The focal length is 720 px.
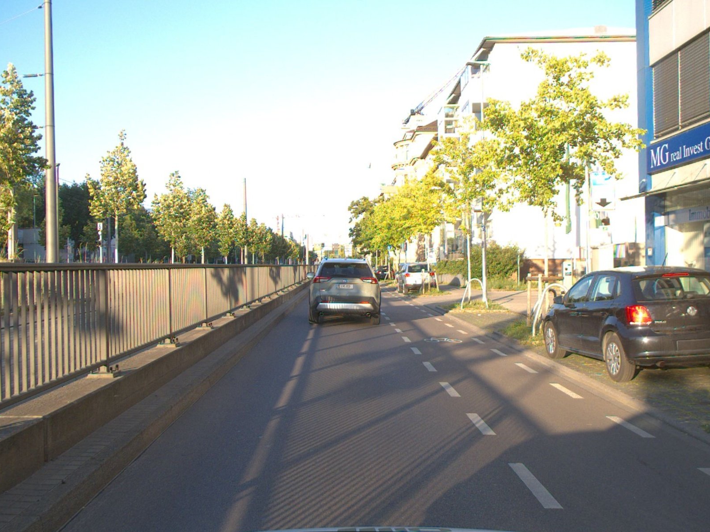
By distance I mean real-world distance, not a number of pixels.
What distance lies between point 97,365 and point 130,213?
80.3ft

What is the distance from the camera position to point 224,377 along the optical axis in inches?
377

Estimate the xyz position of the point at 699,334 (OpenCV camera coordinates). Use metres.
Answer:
(4.30, 0.82, 8.94)

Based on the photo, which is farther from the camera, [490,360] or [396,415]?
[490,360]

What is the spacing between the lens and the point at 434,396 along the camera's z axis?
840cm

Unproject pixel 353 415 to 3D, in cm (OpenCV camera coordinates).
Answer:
(-1, 146, 739)

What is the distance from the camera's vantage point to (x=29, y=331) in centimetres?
502

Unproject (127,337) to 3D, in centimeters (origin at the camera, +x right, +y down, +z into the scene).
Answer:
(-231, 69, 728)

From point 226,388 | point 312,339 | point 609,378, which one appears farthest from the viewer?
point 312,339

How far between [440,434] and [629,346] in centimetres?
390

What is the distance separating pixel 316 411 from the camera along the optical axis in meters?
7.50

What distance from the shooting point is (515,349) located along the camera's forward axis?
1344 cm

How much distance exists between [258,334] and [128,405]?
7.21 meters

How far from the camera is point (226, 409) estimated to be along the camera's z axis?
297 inches

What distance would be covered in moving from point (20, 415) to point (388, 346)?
9021 mm

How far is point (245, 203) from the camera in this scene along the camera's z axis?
73.5 m

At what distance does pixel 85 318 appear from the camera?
6.14 metres

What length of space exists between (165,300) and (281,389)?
70.5 inches

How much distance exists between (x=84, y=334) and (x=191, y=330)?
4.92 m

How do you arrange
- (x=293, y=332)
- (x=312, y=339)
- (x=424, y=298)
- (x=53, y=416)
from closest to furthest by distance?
1. (x=53, y=416)
2. (x=312, y=339)
3. (x=293, y=332)
4. (x=424, y=298)

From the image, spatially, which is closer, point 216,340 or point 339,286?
point 216,340

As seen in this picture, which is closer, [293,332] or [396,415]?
[396,415]

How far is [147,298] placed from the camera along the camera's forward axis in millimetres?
8023
